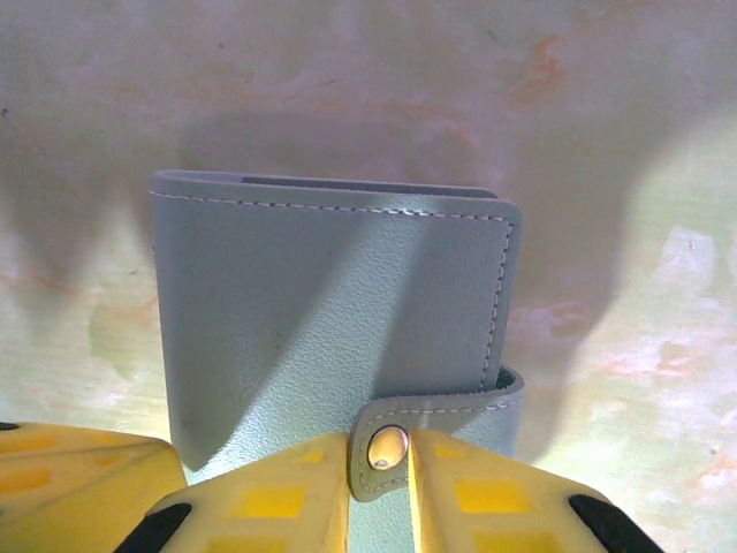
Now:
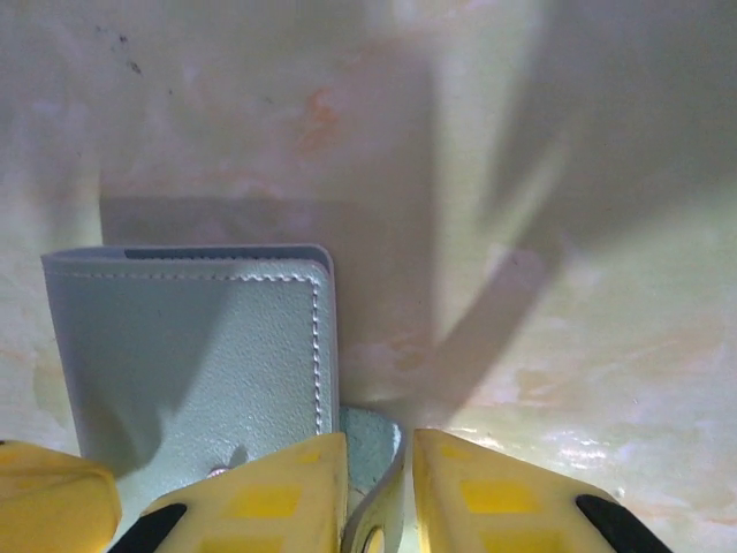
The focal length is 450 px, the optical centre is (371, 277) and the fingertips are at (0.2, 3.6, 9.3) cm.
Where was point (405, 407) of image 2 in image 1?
[552, 371]
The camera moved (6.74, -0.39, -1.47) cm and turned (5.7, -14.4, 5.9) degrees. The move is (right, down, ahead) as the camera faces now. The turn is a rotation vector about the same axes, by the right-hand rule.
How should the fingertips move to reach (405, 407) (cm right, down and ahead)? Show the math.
Match in image 1: (552, 371)
Lens distortion: small
With the camera's turn undone = (552, 371) rotated by (-5.7, 14.4, -5.9) degrees = (723, 408)
Shift in x = 723 − 405 = 318 px
Pixels from centre = 723 − 371 = 352 px
Depth = (focal length × move right − pixels from centre × move ahead) ÷ shift = (450 × 6.74 − 352 × (-1.47)) ÷ 318 = (3033 − (-517.44)) ÷ 318 = 3550.44 ÷ 318 = 11.2 cm
Right of the camera = (x − centre x) × depth ÷ focal length = (405 − 371) × 11.2 ÷ 450 = 0.8 cm
Down from the camera = (y − centre y) × depth ÷ focal length = (407 − 277) × 11.2 ÷ 450 = 3.2 cm
Offset = (right, down, depth) − fingertips = (0.8, 3.2, 11.2) − (0.2, 3.6, 9.3) = (0.6, -0.4, 1.9) cm
Would the fingertips close on that exact spot? no
